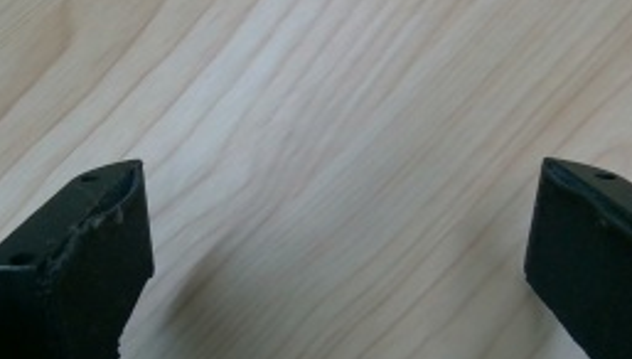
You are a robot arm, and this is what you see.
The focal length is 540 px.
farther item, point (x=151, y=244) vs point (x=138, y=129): point (x=138, y=129)
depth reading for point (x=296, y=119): 0.124 meters
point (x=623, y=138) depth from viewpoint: 0.118 meters
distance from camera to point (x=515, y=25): 0.131 meters
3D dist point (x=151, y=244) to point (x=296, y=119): 0.044 meters
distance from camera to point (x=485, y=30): 0.131 meters
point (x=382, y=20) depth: 0.134 meters
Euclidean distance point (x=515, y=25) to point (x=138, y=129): 0.093 meters
